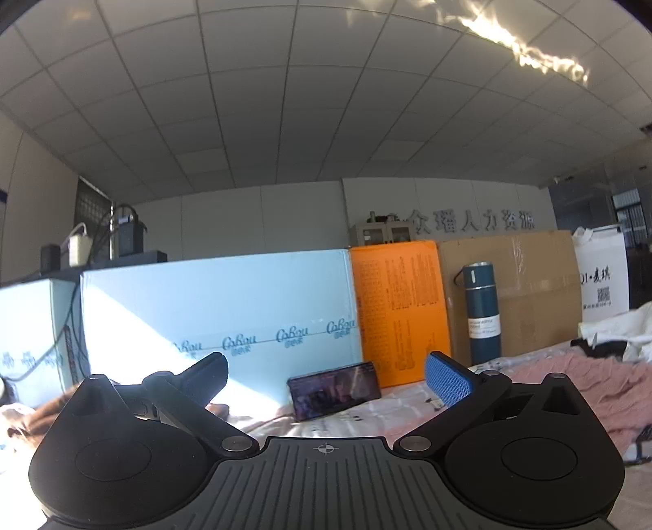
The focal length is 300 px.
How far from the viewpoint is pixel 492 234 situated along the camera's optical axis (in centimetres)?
462.2

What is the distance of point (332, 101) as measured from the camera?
2393 millimetres

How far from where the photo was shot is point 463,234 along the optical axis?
14.835 feet

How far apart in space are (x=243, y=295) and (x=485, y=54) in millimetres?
2595

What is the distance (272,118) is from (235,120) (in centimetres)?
35.5

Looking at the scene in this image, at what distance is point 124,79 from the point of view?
1.48 m

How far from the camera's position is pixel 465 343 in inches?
22.65

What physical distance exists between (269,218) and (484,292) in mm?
3840

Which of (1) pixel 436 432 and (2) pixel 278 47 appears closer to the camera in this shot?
(1) pixel 436 432

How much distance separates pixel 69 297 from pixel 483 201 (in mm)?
5445

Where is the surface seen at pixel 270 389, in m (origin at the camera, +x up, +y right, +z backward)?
(-0.170, -0.088, -0.450)

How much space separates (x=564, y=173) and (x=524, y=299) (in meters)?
5.63

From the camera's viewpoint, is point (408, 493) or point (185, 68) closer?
point (408, 493)

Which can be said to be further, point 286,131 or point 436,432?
point 286,131

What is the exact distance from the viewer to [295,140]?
3054mm

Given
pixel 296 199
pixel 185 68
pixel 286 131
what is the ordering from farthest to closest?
pixel 296 199
pixel 286 131
pixel 185 68

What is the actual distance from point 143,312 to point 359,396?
372 millimetres

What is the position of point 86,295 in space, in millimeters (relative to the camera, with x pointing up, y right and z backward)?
(-24, -375, -365)

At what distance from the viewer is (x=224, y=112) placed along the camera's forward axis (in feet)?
7.54

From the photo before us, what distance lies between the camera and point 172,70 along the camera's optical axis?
159.3 cm

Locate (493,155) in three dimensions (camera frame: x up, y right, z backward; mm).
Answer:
(1794, 2398, -3628)

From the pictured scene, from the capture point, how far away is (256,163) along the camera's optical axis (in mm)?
3456

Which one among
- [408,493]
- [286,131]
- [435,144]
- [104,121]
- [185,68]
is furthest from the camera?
[435,144]
